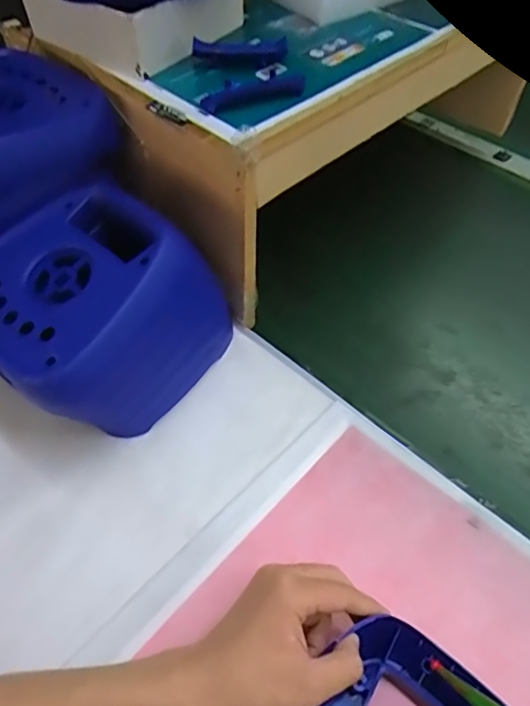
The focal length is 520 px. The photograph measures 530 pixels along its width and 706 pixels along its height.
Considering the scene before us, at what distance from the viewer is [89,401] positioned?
39.6cm

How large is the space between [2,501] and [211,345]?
22.0cm

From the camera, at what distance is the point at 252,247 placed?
47.6 centimetres

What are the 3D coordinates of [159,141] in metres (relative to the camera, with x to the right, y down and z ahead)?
(-0.094, -0.188, 0.465)

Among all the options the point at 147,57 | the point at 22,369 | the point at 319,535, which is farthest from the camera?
the point at 147,57

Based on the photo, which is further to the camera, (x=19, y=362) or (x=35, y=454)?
(x=35, y=454)

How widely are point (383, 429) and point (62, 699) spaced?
31.9 cm

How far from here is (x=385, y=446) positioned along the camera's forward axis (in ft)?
1.52

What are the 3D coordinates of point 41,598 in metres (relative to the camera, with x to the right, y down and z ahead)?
(-0.162, 0.178, 0.380)

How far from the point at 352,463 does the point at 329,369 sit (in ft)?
0.37

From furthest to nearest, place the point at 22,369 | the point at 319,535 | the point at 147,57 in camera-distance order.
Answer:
the point at 147,57, the point at 319,535, the point at 22,369

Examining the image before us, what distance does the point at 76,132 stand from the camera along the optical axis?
45.1 cm

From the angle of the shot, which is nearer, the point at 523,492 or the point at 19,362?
the point at 19,362

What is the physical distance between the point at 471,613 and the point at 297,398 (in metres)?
0.22

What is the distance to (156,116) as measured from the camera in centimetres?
44.0

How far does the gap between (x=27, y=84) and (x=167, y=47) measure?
0.13m

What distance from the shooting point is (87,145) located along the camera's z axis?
1.509 ft

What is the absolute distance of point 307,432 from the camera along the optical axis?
1.556ft

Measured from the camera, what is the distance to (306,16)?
55.1 centimetres

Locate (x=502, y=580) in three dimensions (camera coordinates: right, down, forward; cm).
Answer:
(18.3, 17.6, 40.4)

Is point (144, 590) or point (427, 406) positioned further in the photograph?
point (427, 406)

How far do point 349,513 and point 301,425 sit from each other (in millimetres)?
91

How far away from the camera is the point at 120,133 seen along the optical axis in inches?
19.41
